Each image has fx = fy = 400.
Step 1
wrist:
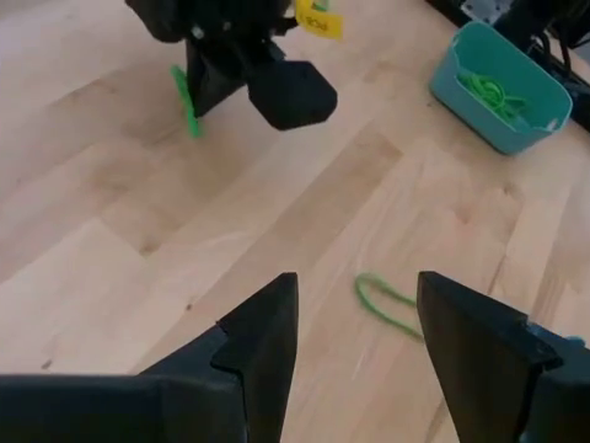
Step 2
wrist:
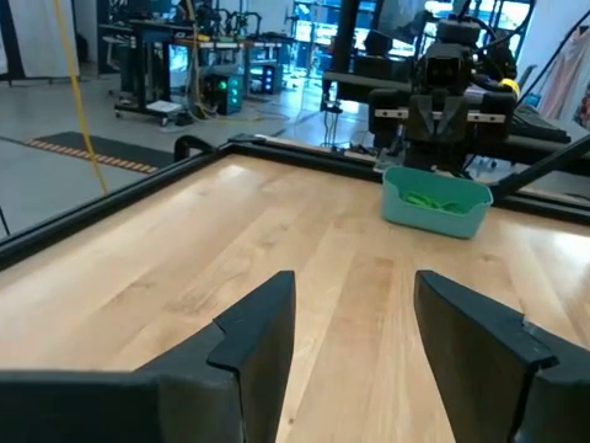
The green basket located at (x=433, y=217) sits 0.541 m from the camera.
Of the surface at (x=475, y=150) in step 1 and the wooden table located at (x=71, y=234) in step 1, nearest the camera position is the wooden table located at (x=71, y=234) in step 1.
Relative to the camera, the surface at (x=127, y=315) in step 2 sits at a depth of 0.340 m.
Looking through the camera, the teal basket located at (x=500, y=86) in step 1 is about 0.478 m away.
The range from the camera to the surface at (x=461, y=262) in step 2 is 0.485 m.
